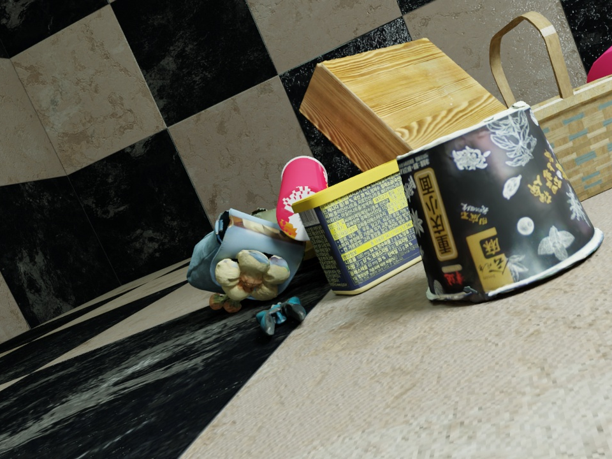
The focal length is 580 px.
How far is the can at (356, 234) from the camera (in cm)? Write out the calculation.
Opposite edges: (315, 255), (409, 212)
Real size across the view ≈ 10.8 cm
Size in pixels = √((409 − 315)² + (255 − 212)²) = 103 px
Distance = focal length × real size / size in pixels = 580 × 10.8 / 103 = 60.8 cm
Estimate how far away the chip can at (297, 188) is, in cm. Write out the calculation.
Opposite edges: (313, 157), (286, 234)
Real size across the view ≈ 11.0 cm
Size in pixels = √((313 − 286)² + (234 − 157)²) = 82 px
Distance = focal length × real size / size in pixels = 580 × 11.0 / 82 = 77.8 cm
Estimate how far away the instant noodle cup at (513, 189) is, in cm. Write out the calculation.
Opposite edges: (426, 294), (590, 220)
Real size across the view ≈ 13.4 cm
Size in pixels = √((590 − 426)² + (294 − 220)²) = 180 px
Distance = focal length × real size / size in pixels = 580 × 13.4 / 180 = 43.2 cm
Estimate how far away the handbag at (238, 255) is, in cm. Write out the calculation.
Opposite edges: (198, 242), (294, 276)
Real size across the view ≈ 13.3 cm
Size in pixels = √((294 − 198)² + (276 − 242)²) = 102 px
Distance = focal length × real size / size in pixels = 580 × 13.3 / 102 = 75.6 cm
